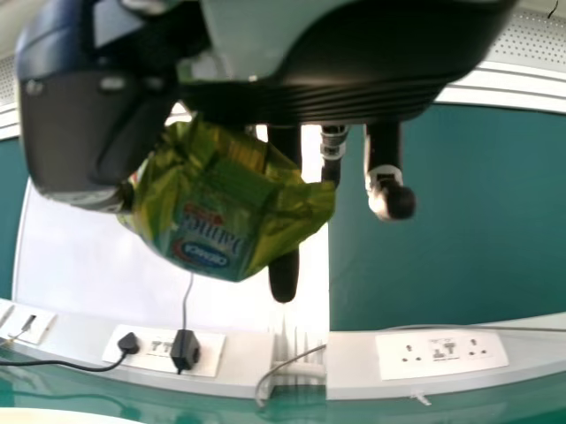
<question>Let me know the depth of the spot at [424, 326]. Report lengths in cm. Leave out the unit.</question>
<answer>56.0</answer>
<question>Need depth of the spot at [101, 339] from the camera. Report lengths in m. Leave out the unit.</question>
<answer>0.572</answer>
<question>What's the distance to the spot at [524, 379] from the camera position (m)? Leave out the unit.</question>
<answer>0.433</answer>
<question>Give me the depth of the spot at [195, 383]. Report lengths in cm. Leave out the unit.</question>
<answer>49.2</answer>
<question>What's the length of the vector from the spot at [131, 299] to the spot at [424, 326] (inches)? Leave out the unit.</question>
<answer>23.4</answer>
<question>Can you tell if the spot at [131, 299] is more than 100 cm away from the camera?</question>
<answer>no</answer>
